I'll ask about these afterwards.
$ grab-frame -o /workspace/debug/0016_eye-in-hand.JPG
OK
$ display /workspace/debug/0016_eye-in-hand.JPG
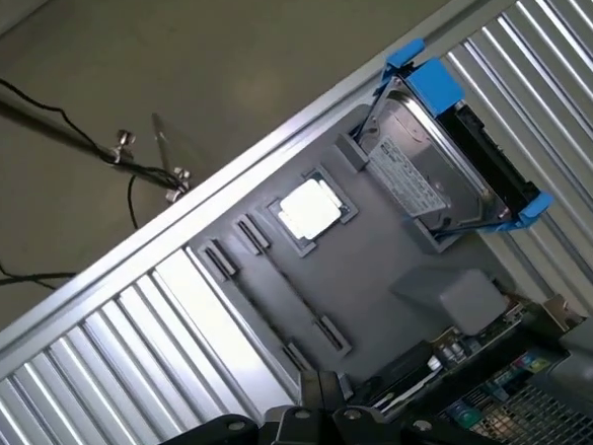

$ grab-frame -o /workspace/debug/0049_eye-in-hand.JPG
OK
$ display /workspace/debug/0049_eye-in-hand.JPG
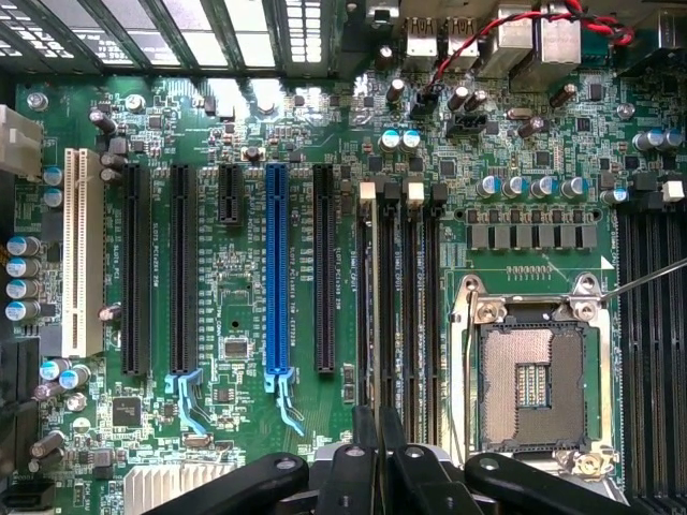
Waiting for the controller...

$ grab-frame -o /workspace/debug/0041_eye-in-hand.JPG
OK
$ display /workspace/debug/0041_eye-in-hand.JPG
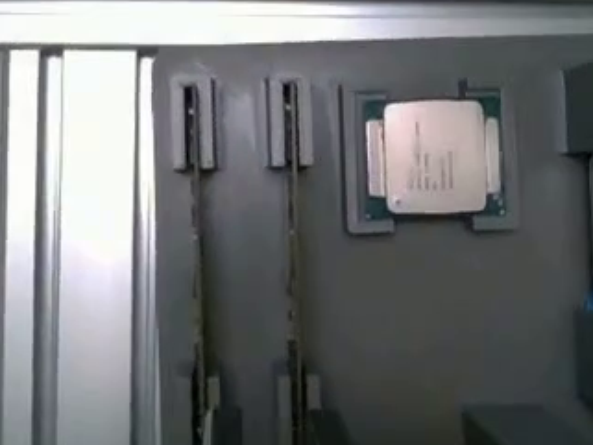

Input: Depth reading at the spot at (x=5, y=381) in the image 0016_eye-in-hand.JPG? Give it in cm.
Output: Approx. 35.4 centimetres
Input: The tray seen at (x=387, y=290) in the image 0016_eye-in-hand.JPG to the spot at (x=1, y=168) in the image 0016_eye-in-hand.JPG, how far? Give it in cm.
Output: Approx. 135.7 centimetres
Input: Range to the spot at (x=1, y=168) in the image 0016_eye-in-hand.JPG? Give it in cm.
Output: Approx. 122.6 centimetres
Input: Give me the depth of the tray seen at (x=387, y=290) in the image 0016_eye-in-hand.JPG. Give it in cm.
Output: Approx. 35.0 centimetres
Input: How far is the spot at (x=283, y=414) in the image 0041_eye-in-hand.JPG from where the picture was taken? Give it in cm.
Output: Approx. 27.5 centimetres
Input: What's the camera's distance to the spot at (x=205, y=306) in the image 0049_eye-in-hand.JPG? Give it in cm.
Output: Approx. 18.9 centimetres
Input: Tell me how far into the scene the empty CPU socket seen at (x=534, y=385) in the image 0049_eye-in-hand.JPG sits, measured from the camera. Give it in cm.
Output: Approx. 19.5 centimetres
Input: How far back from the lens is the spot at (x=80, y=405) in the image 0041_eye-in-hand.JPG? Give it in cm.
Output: Approx. 29.3 centimetres
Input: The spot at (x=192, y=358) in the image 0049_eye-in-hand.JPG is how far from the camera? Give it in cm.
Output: Approx. 18.5 centimetres
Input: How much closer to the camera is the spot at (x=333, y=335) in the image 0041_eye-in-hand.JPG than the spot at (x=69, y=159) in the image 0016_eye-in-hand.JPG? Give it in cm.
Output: 93.7 centimetres
